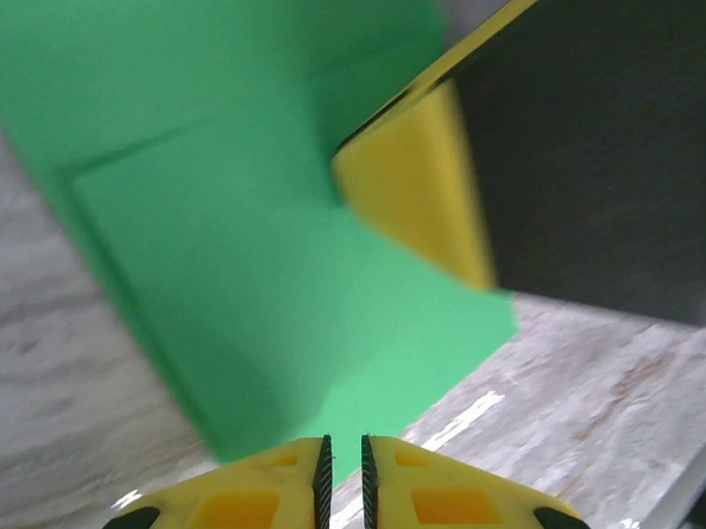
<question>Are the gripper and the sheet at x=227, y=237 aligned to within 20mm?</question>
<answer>No.</answer>
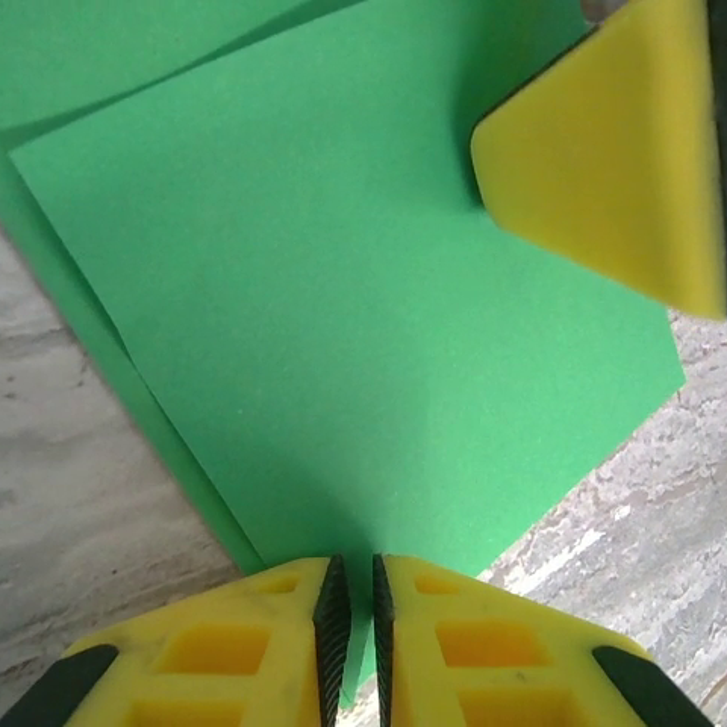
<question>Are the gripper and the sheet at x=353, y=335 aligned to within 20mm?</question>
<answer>No.</answer>
